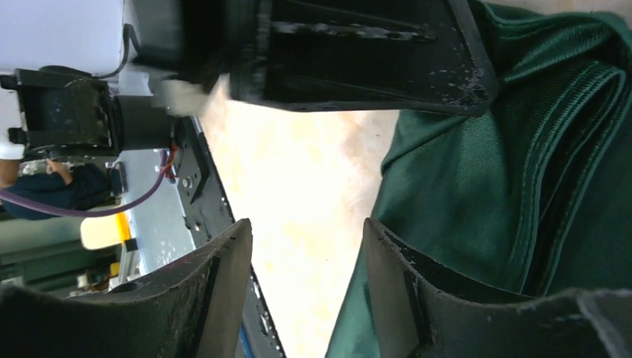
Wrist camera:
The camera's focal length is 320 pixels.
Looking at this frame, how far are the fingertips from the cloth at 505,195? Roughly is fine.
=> About 8 centimetres
